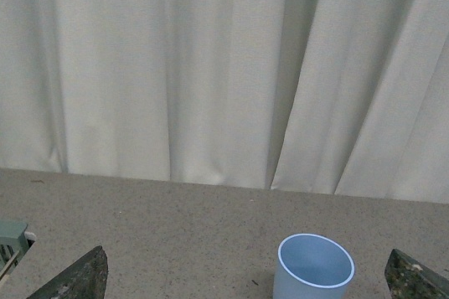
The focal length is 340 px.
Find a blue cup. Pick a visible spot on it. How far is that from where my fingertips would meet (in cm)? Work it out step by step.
Where the fingertips would meet: pixel (247, 258), depth: about 10.2 cm
Blue cup: pixel (315, 271), depth: about 40.0 cm
Forward = object depth - fingertip depth = 40.0 - 10.2 = 29.8 cm
Right of the fingertips: about 11.2 cm
Down from the fingertips: about 7.0 cm
Total distance = sqrt(forward^2 + right^2 + down^2) = sqrt(29.8^2 + 11.2^2 + 7.0^2) = 32.6 cm
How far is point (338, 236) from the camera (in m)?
0.552
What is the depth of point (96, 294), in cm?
9.1
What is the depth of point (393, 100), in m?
0.549
